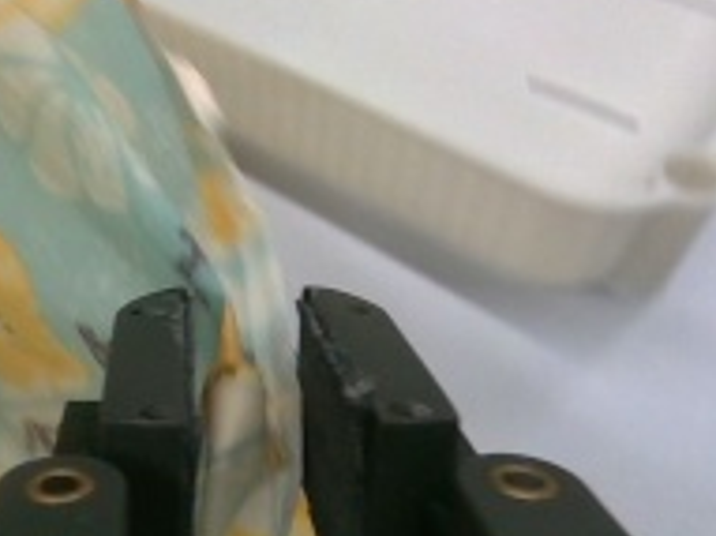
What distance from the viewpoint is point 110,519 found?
6.3cm

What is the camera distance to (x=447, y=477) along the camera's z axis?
7.8cm

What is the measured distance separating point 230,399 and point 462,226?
14.1 centimetres

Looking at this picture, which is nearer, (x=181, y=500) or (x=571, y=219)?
(x=181, y=500)

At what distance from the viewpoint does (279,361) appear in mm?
99

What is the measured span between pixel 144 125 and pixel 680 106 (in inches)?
7.85

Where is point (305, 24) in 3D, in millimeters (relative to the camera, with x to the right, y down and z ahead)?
(-20, -85, 294)

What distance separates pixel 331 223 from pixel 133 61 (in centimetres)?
12.7

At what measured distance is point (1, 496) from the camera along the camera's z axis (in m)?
0.06

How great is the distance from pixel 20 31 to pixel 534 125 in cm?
17.1

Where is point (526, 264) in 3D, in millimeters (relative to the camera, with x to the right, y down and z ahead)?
(42, 0, 224)

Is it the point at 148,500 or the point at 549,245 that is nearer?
the point at 148,500

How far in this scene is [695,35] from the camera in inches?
11.50

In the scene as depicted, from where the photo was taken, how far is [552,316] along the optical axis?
0.739 ft

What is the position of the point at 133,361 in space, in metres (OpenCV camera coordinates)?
(-0.024, 0.010, 0.083)

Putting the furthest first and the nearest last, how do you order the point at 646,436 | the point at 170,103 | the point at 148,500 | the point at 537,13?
the point at 537,13, the point at 646,436, the point at 170,103, the point at 148,500

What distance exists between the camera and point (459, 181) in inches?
8.54

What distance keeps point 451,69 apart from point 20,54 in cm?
17.3

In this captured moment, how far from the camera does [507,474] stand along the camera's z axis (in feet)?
0.25

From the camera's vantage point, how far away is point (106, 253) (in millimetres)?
128

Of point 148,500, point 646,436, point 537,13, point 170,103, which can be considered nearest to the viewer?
point 148,500

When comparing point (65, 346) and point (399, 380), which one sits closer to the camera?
point (399, 380)

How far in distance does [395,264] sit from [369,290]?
0.01m
